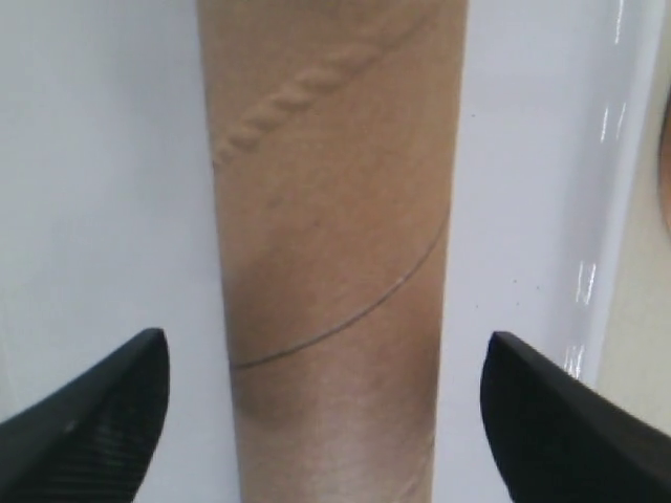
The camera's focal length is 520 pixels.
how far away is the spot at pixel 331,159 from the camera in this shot Approx. 0.081m
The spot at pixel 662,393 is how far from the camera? Approx. 0.204m
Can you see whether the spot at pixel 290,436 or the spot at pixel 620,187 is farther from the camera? The spot at pixel 620,187
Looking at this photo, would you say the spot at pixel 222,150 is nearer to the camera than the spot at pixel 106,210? Yes
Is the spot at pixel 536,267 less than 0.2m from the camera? Yes
